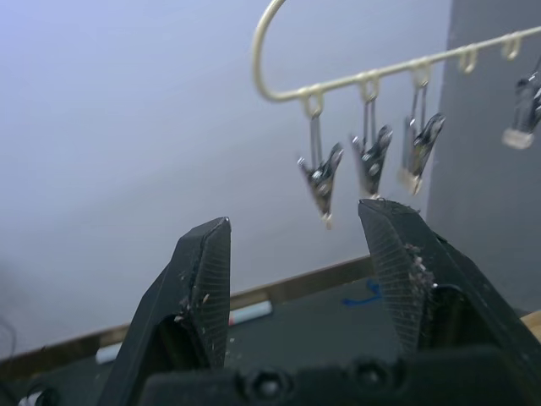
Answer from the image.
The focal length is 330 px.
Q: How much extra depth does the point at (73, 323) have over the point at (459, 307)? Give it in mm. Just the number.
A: 840
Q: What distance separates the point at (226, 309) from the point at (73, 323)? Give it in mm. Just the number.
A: 1015
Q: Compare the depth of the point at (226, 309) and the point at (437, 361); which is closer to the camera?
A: point at (437, 361)
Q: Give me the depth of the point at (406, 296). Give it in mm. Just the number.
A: 72
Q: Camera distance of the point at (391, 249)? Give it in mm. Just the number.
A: 78
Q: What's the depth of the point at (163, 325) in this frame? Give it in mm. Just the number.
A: 64
